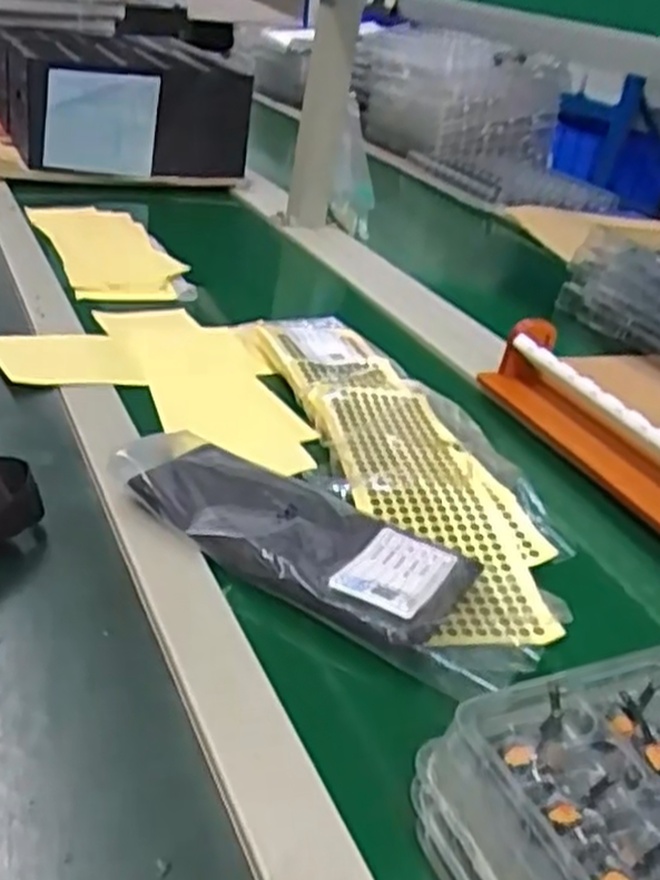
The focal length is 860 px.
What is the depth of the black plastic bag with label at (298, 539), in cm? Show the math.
Edges: (117, 453), (452, 609)
Real size: about 21.0 cm
Apparent size = sqrt((452 - 117)^2 + (609 - 453)^2) = 370 px
Depth = focal length * real size / apparent size = 860 * 21.0 / 370 = 48.8 cm
